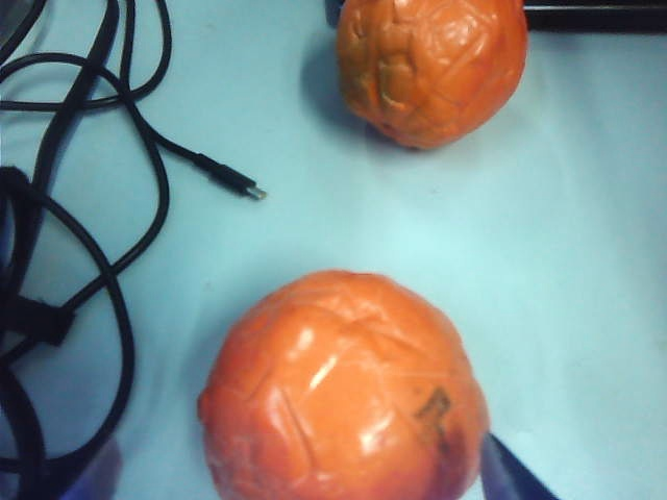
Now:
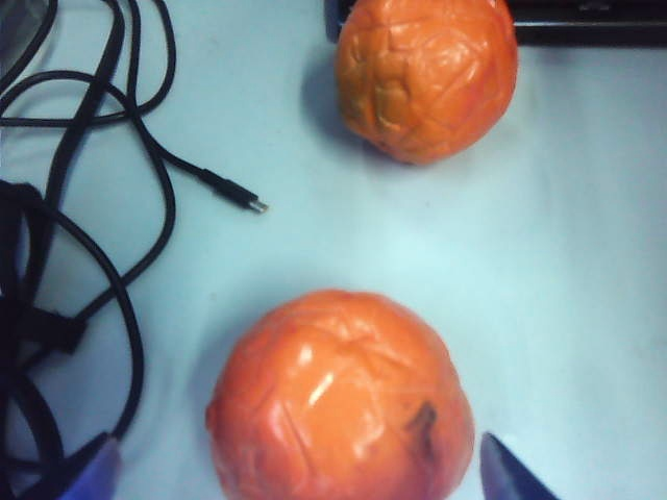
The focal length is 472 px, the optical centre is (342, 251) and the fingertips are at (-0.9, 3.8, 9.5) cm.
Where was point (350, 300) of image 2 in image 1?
[354, 280]
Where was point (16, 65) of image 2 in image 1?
[5, 46]
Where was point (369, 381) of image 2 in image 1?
[376, 364]
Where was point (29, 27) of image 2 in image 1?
[21, 11]
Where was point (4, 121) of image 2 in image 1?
out of view
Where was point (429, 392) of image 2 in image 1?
[442, 377]
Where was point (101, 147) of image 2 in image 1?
[92, 132]
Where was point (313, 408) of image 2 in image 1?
[315, 393]
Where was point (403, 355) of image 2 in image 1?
[412, 337]
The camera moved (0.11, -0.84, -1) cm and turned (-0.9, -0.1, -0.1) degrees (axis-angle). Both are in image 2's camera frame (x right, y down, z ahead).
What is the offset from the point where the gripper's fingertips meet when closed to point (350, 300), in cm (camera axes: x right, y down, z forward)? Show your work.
Match in image 1: (354, 280)
Lens distortion: small
Corrected for the turn = (354, 280) rotated by (0.9, 0.1, 0.1) degrees = (355, 273)
Parallax in y = 273 - 300 = -27 px
Pixels from centre = 273 - 251 = 22 px
Depth = (focal length * move down - pixels from centre * move ahead) / parallax = (472 * (-0.84) - 22 * (-1)) / (-27) = (-396.48 - (-22)) / (-27) = -374.48 / (-27) = 13.9 cm
Right of the camera = (x - centre x) * depth / focal length = (350 - 342) * 13.9 / 472 = 0.2 cm
Down from the camera = (y - centre y) * depth / focal length = (300 - 251) * 13.9 / 472 = 1.4 cm
Offset = (right, down, depth) - fingertips = (0.2, 1.4, 13.9) - (-0.9, 3.8, 9.5) = (1.1, -2.4, 4.4) cm
Is that point where the fingertips would close? no
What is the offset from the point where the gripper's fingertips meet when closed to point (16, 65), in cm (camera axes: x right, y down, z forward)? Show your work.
Match in image 1: (5, 46)
Lens distortion: small
Corrected for the turn = (5, 46) rotated by (0.9, 0.1, 0.1) degrees = (4, 37)
Parallax in y = 37 - 65 = -28 px
Pixels from centre = 37 - 251 = -214 px
Depth = (focal length * move down - pixels from centre * move ahead) / parallax = (472 * (-0.84) - (-214) * (-1)) / (-28) = (-396.48 - 214) / (-28) = -610.48 / (-28) = 21.8 cm
Right of the camera = (x - centre x) * depth / focal length = (16 - 342) * 21.8 / 472 = -15.1 cm
Down from the camera = (y - centre y) * depth / focal length = (65 - 251) * 21.8 / 472 = -8.6 cm
Offset = (right, down, depth) - fingertips = (-15.1, -8.6, 21.8) - (-0.9, 3.8, 9.5) = (-14.2, -12.4, 12.3) cm
Is that point where the fingertips would close? no
